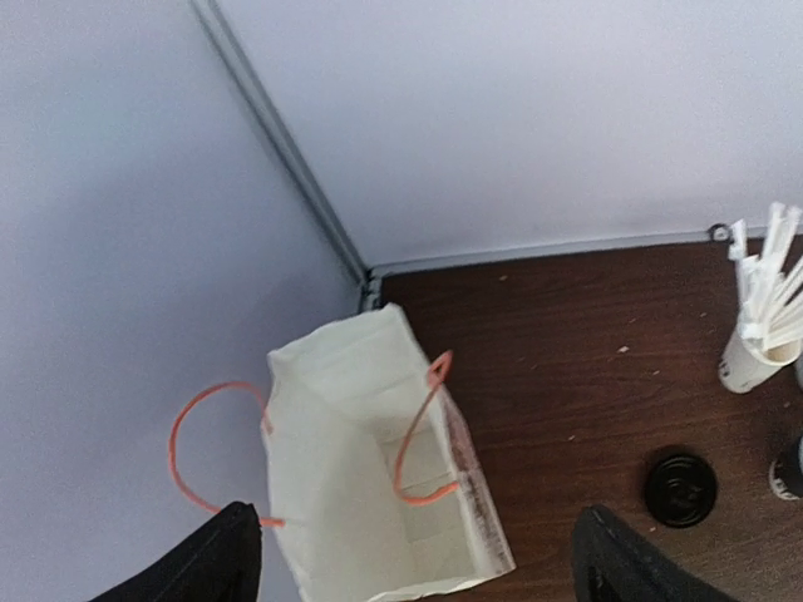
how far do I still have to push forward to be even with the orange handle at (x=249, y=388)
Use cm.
30.3 centimeters
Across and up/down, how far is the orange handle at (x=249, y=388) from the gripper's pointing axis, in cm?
18.7 centimeters left / 17.0 centimeters down
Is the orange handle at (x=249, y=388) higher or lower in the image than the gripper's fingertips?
higher
